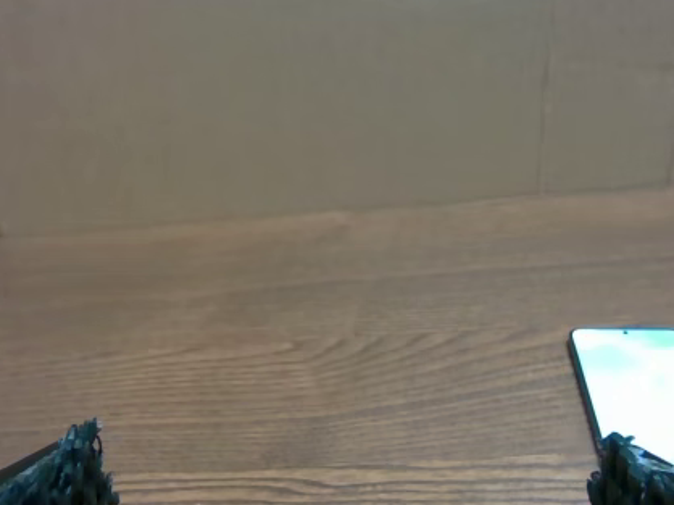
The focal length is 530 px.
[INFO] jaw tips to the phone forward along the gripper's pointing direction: 0.171 meters.
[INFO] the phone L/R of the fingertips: Right.
